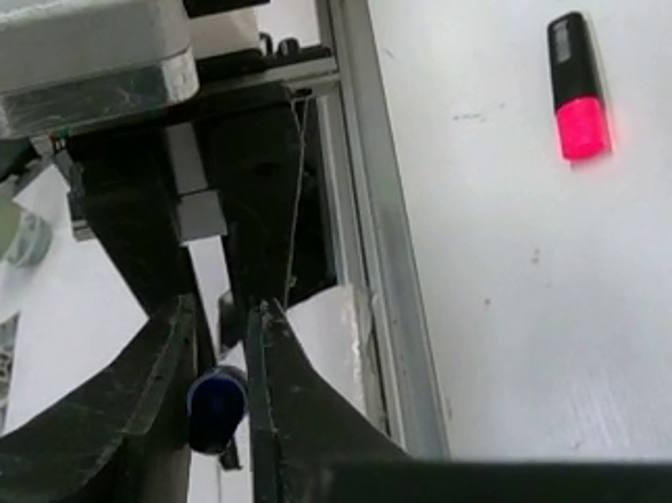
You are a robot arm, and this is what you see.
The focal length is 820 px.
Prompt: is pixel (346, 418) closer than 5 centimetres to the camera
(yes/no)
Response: no

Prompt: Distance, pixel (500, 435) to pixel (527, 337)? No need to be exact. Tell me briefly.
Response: Around 6 centimetres.

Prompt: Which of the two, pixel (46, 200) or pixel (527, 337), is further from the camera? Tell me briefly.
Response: Pixel (46, 200) sits farther back.

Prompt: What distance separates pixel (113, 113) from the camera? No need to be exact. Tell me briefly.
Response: 15 centimetres.

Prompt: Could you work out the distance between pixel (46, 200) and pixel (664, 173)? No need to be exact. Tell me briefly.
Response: Around 79 centimetres, point to point.

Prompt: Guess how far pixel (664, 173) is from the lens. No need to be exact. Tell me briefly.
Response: The depth is 46 centimetres.

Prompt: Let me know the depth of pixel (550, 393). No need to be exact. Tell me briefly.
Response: 46 centimetres from the camera.

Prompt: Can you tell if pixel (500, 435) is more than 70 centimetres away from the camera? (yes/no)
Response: no

